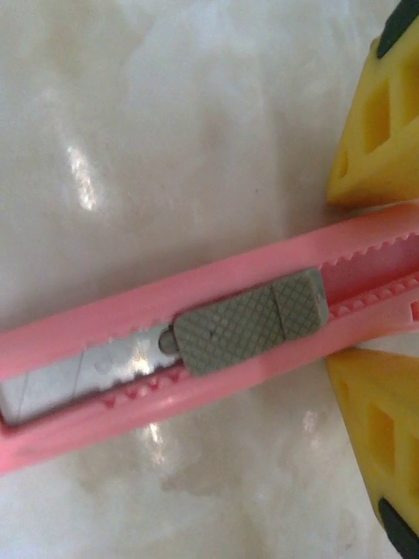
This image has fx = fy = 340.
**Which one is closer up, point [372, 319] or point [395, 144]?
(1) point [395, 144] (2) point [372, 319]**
(1) point [395, 144]

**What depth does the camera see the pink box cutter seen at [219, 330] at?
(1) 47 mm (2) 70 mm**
(2) 70 mm

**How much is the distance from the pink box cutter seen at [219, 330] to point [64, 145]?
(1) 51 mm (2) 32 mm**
(1) 51 mm

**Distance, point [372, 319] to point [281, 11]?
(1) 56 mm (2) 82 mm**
(2) 82 mm

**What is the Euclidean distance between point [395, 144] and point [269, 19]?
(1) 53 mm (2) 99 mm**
(1) 53 mm

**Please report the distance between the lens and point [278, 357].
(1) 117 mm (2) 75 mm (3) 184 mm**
(2) 75 mm

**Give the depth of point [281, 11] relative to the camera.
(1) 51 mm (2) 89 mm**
(2) 89 mm

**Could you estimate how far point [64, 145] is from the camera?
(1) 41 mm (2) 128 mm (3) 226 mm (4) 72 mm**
(4) 72 mm

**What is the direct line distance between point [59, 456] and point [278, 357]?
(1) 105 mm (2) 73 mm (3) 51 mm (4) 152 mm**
(3) 51 mm

